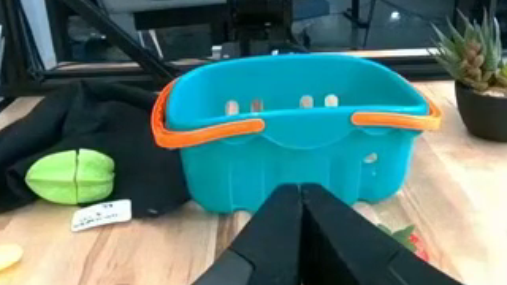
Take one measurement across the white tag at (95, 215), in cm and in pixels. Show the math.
Real size ≈ 5.0 cm
Opposite edges: (71, 221), (130, 208)
Size in the image = √((130 - 71)² + (221 - 208)²) = 60 px
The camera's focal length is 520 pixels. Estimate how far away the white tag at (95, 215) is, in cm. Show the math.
Depth = focal length × real size / size in the image = 520 × 5.0 / 60 = 43.3 cm
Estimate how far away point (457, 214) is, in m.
0.432
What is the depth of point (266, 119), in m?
0.383
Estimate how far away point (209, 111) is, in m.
0.530
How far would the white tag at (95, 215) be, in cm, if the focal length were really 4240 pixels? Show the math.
Depth = focal length × real size / size in the image = 4240 × 5.0 / 60 = 353.3 cm
